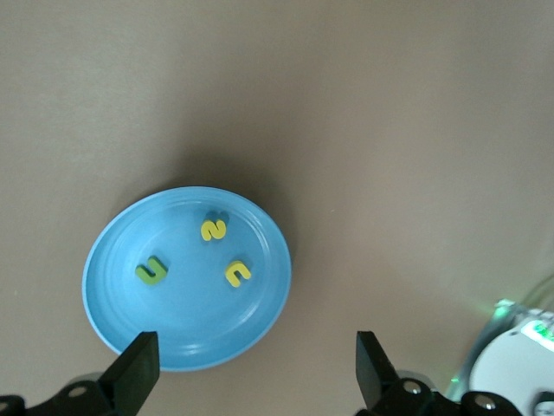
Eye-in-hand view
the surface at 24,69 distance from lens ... 10.3 in
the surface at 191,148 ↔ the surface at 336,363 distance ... 13.0 in
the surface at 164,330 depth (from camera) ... 13.6 in
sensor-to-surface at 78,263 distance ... 12.3 in
